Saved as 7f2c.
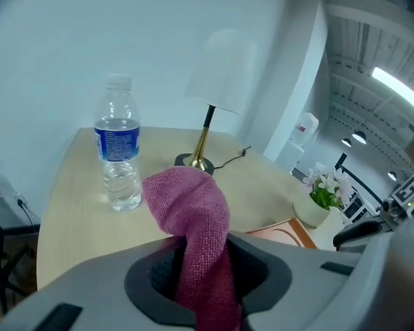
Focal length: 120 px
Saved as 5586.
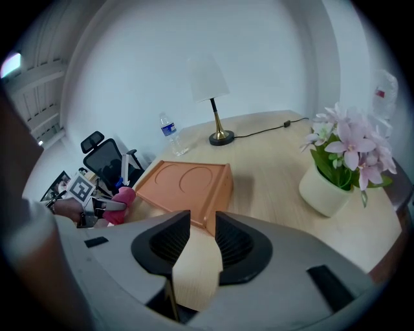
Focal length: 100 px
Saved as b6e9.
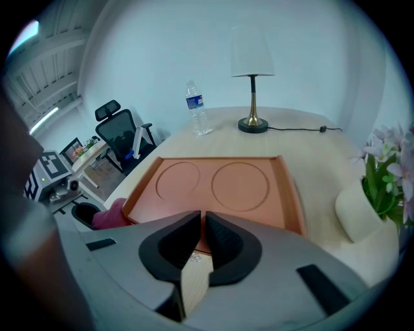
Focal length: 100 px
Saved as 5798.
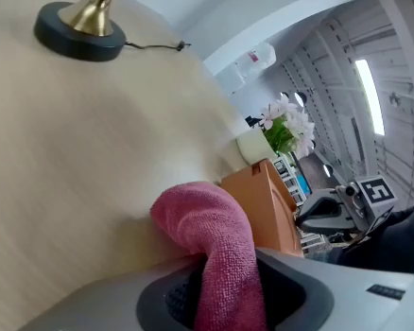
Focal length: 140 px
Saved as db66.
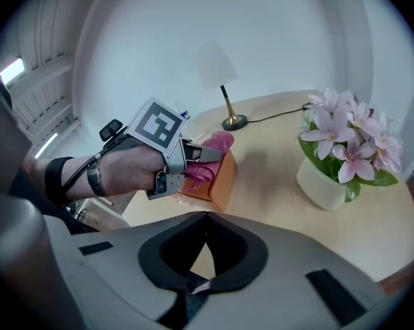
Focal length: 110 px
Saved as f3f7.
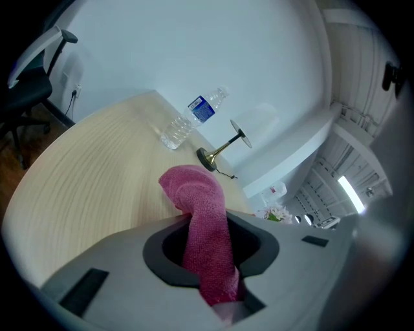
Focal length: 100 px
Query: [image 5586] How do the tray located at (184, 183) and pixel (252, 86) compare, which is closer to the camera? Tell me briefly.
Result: The tray located at (184, 183), I think.
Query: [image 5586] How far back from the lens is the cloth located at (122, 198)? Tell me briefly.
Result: Around 26.4 centimeters.
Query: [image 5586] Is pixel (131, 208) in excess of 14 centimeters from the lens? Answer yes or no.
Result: Yes.
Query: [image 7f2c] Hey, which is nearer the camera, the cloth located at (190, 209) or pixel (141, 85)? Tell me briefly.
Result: The cloth located at (190, 209), by the look of it.
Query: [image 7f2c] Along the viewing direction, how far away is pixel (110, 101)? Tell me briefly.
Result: Close to 11.4 centimeters.
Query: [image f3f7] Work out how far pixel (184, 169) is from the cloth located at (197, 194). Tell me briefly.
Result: Close to 3.8 centimeters.
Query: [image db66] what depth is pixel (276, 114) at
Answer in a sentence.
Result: It's roughly 42.9 centimeters from the lens.
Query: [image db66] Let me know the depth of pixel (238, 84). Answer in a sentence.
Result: I'd say 67.0 centimeters.
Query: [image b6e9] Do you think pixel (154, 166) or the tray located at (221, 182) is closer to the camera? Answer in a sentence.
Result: The tray located at (221, 182) is nearer the lens.
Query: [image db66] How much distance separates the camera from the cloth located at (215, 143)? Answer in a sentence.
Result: It's 24.8 centimeters away.
